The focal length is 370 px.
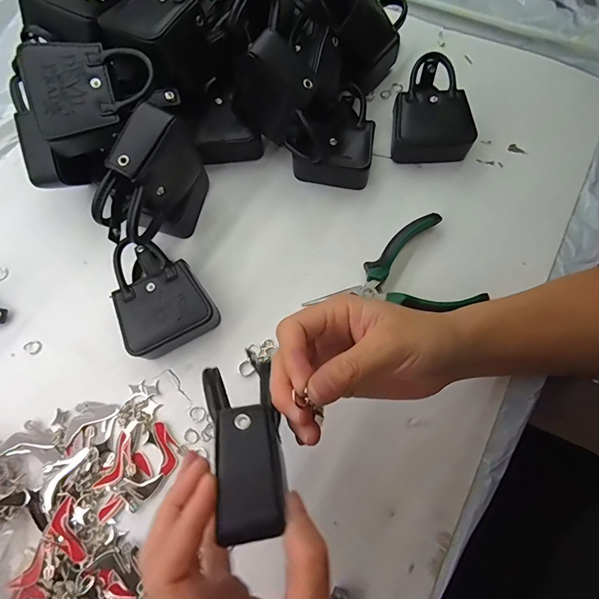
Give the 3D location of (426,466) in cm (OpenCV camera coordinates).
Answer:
(10.2, 13.4, 29.7)

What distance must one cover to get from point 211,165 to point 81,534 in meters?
0.348

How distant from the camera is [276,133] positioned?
35.0cm

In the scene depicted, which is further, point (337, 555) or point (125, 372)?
point (125, 372)

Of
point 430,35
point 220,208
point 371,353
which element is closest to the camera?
point 371,353

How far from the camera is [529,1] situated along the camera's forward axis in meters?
0.440

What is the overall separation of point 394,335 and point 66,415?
0.950 feet

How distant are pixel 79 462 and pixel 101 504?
38 millimetres

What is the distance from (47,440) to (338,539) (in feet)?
0.820

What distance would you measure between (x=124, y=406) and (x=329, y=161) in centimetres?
29.0

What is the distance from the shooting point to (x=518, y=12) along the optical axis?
0.435m

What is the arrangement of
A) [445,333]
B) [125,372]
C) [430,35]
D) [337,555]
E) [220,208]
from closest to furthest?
[445,333] → [337,555] → [125,372] → [220,208] → [430,35]

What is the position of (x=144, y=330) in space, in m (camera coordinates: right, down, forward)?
(-0.127, 0.025, 0.304)

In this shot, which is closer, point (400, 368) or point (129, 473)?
point (400, 368)

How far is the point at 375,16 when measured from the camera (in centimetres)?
33.8

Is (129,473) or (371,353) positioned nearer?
(371,353)

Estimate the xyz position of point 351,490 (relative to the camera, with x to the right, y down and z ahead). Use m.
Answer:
(0.042, 0.155, 0.299)

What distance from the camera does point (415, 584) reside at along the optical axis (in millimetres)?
272

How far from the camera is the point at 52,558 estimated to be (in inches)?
10.98

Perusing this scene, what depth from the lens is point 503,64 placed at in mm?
419

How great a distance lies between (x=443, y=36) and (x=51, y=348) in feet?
1.772

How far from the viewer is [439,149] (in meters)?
0.365

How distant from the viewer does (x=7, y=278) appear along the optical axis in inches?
14.43
